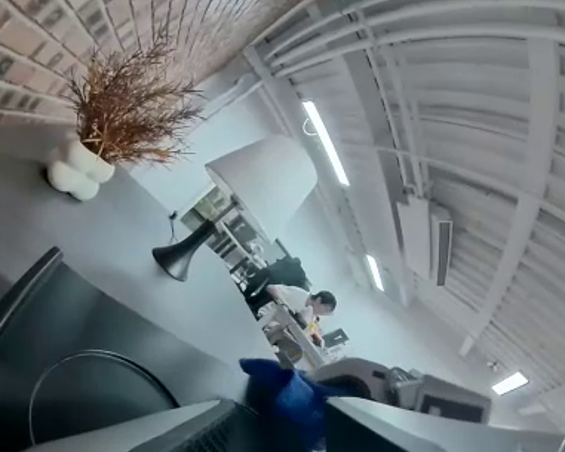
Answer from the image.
1. distance camera the surface at 347,181
1) 16ft
2) 10ft
2
2. Which is further into the scene, the cloth at 291,397 or the surface at 70,248?
1) the cloth at 291,397
2) the surface at 70,248
2
3. Which sits in front relative to the camera, the surface at 418,343 or the surface at 414,236?
1) the surface at 418,343
2) the surface at 414,236
2
4. From where this photo was taken, how far away is the surface at 470,340?
1) 9ft
2) 3ft
3) 5ft
4) 17ft
1
